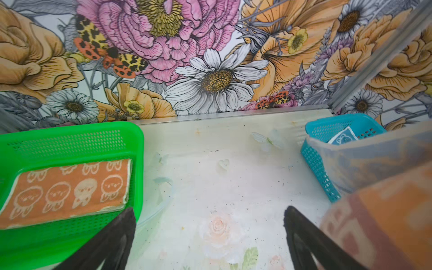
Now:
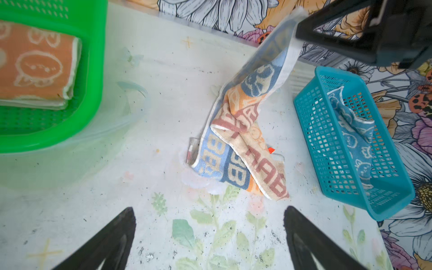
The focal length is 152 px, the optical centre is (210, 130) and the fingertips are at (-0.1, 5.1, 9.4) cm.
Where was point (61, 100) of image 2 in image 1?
[122, 204]
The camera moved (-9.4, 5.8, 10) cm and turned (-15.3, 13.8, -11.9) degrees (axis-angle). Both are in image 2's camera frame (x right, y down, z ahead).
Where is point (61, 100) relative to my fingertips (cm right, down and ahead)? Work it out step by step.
Same point in image 1: (122, 204)
Lens distortion: small, but non-square pixels can throw off triangulation
Depth: about 22.0 cm
Right of the camera: about -21.6 cm
Down from the camera: about -4.0 cm
Offset = (right, down, depth) - fingertips = (-21.6, -4.0, 22.0) - (-0.1, 5.1, 9.4) = (-21.5, -9.1, 12.6) cm
Would the fingertips close on that exact spot? no
